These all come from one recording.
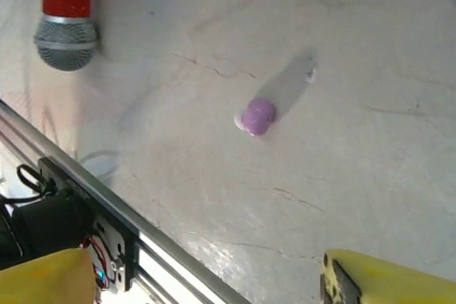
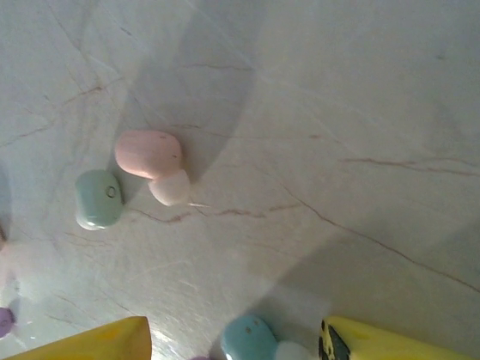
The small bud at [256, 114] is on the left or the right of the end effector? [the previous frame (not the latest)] right
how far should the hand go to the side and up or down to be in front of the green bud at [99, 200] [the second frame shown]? left 0.048m / up 0.022m
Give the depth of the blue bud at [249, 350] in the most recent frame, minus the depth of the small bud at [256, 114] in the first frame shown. -0.132m
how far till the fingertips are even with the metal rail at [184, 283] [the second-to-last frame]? 0.175m
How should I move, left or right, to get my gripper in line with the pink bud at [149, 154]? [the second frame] left
